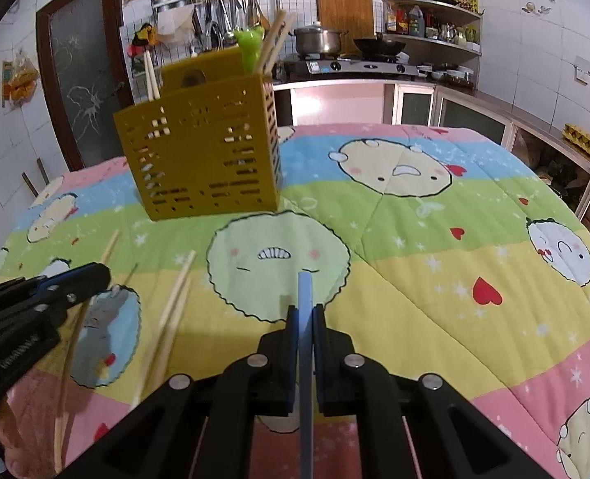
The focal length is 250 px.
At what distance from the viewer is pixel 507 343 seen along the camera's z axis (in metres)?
0.112

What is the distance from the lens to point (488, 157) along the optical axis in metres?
0.285

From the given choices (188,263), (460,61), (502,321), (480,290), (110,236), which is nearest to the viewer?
(502,321)

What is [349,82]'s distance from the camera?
98.9 centimetres

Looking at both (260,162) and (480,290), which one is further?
(260,162)

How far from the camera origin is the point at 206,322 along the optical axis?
15.8 cm

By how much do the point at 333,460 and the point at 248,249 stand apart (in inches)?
6.40

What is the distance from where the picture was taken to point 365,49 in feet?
3.694

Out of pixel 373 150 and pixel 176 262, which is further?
pixel 373 150

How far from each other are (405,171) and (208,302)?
24.7 centimetres

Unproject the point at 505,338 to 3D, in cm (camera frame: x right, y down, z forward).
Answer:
(13.9, 6.5, 11.5)

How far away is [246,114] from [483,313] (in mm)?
234

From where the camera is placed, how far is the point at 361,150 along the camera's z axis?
0.313 metres

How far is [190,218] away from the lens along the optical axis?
0.815ft

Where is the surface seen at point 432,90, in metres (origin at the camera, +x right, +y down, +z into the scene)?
(0.801, -0.891, 1.145)

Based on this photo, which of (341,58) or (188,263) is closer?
(188,263)

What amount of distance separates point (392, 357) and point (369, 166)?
22.2cm

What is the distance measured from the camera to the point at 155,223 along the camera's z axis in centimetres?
24.7

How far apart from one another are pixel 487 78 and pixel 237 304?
6.854ft

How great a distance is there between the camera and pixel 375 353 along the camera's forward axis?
13.2 centimetres

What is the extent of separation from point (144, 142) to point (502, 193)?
393 mm

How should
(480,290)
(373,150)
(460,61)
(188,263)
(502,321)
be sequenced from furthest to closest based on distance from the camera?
(460,61), (373,150), (188,263), (480,290), (502,321)

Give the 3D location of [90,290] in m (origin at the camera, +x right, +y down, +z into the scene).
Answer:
(-0.127, 0.030, 0.116)
